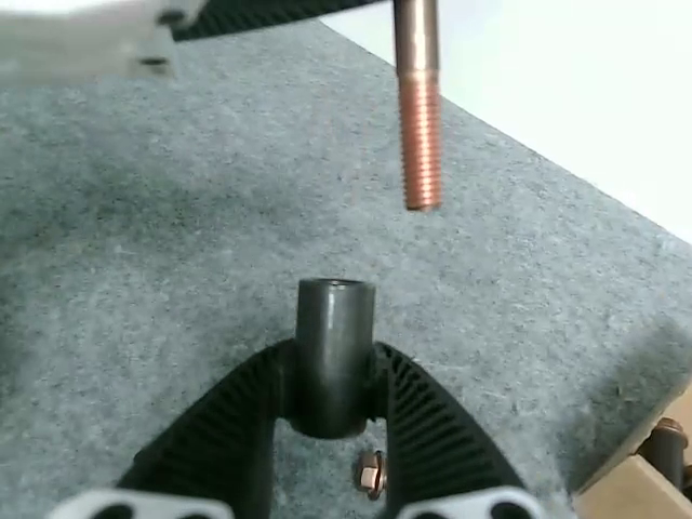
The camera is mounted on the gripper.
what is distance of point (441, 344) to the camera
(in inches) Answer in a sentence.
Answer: The depth of point (441, 344) is 10.9 in.
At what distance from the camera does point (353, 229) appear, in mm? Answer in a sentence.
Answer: The camera is separated from point (353, 229) by 331 mm.
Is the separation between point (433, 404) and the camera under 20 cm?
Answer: Yes.
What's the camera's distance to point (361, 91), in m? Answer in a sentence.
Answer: Point (361, 91) appears at a camera distance of 0.477 m.
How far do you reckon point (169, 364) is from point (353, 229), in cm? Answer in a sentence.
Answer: Going straight from point (169, 364) to point (353, 229) covers 14.8 cm.
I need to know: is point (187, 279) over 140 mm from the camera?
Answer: Yes.
